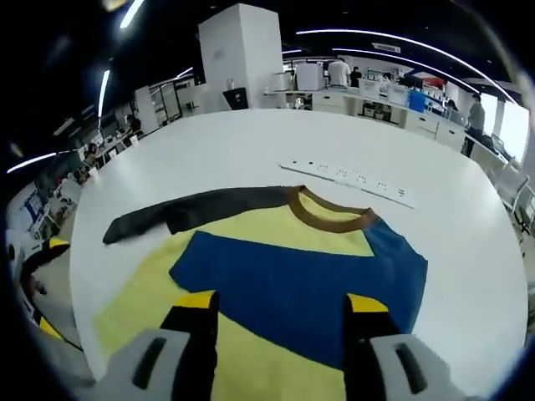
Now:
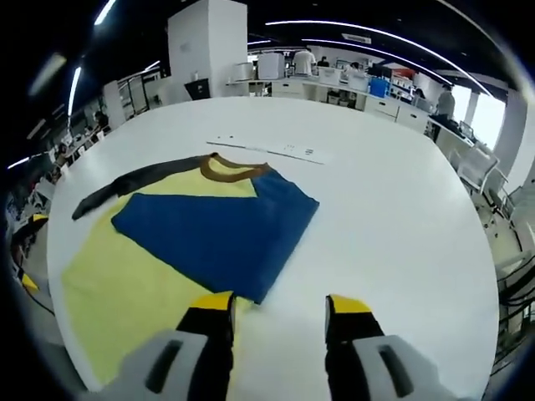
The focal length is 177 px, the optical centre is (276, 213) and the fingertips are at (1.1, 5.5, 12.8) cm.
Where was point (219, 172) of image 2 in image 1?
[319, 216]
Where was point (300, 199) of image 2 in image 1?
[413, 258]
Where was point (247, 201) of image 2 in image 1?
[363, 262]
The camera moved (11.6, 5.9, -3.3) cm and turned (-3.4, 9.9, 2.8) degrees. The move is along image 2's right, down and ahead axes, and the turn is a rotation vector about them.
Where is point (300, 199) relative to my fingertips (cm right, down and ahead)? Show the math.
Match in image 1: (413, 258)
Lens distortion: too large to triangulate
Depth ≈ 24.0 cm
Right of the camera = (x - centre x) · depth / focal length = (300 - 276) · 24.0 / 177 = 3.3 cm
Down from the camera = (y - centre y) · depth / focal length = (199 - 213) · 24.0 / 177 = -1.9 cm
Offset = (right, down, depth) - fingertips = (3.3, -1.9, 24.0) - (1.1, 5.5, 12.8) = (2.2, -7.4, 11.2) cm
Between the fingers? no
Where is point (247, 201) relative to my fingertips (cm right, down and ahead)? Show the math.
Match in image 1: (363, 262)
Lens distortion: too large to triangulate
Depth ≈ 23.9 cm
Right of the camera ≈ -4.1 cm
Down from the camera ≈ -1.6 cm
Offset = (right, down, depth) - fingertips = (-4.1, -1.6, 23.9) - (1.1, 5.5, 12.8) = (-5.2, -7.1, 11.1) cm
Between the fingers? no
